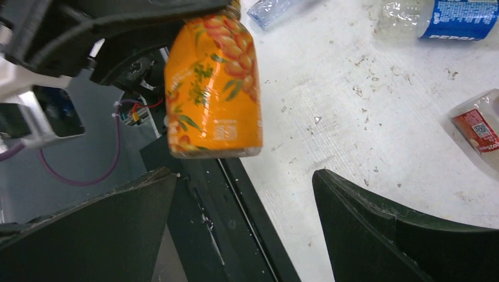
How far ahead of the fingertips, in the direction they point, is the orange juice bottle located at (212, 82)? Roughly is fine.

4 centimeters.

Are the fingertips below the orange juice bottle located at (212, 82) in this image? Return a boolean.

True.

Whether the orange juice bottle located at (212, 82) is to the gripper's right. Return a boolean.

false

